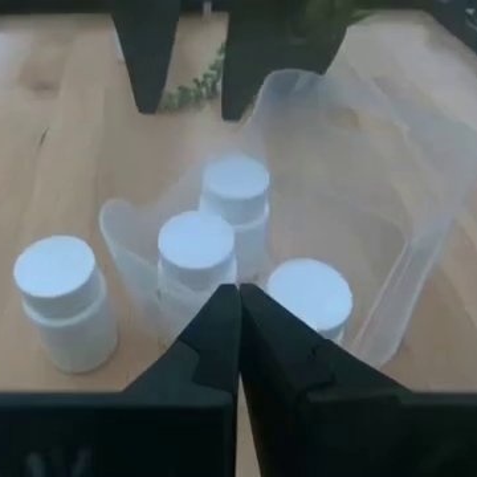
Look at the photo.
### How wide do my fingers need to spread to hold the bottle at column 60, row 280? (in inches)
1.5

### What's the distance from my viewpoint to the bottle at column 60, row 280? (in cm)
19.0

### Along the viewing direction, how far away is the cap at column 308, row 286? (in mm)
183

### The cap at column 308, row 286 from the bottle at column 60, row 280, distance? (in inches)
4.2

